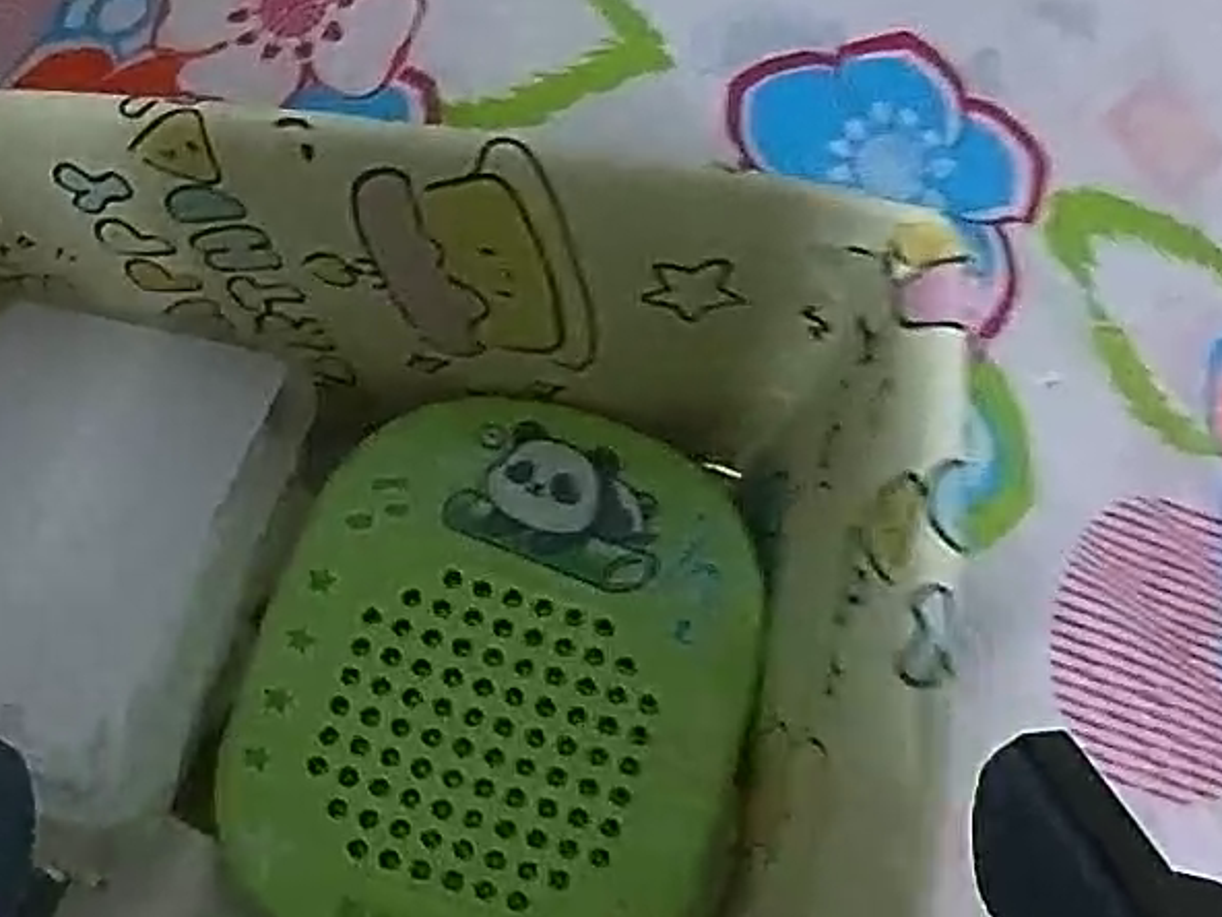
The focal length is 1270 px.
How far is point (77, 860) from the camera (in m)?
0.179
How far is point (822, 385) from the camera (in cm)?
18.0
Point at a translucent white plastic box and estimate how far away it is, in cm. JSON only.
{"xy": [34, 556], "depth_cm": 16.4}
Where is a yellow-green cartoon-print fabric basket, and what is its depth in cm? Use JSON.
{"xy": [302, 143], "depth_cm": 16.4}
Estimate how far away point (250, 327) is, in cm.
20.3
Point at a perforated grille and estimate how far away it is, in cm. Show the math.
Position in the image: (510, 701)
Edge pixels: (324, 693), (637, 785)
Size in the image = √((637 - 324)² + (785 - 693)²) = 326 px
Real size ≈ 4.7 cm
Depth = focal length · real size / size in the image = 1270 · 4.7 / 326 = 18.3 cm
